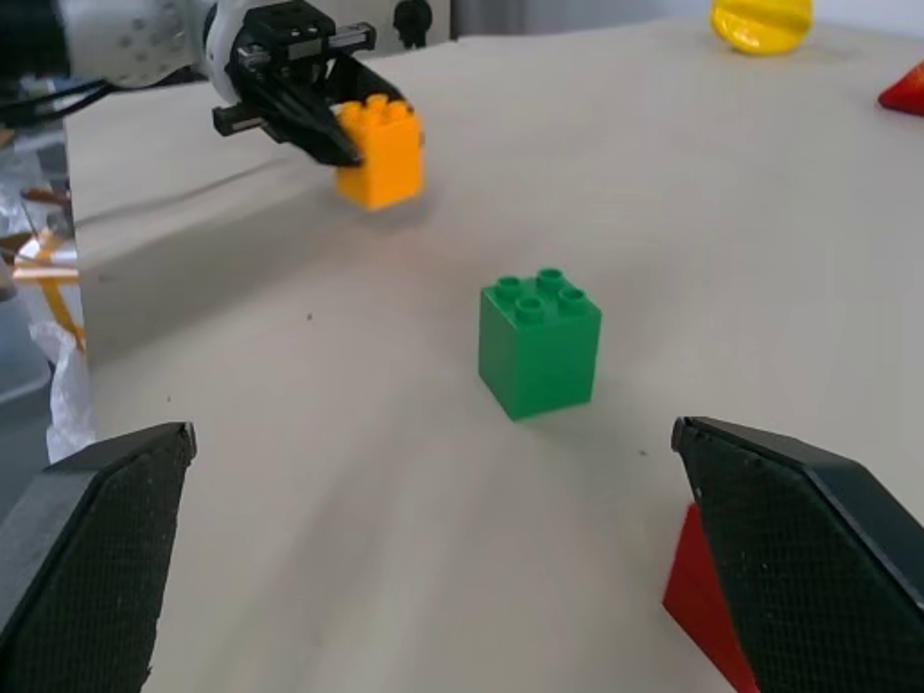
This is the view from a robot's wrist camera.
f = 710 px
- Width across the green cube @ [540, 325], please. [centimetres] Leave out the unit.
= 4
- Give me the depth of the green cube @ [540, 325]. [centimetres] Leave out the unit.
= 23
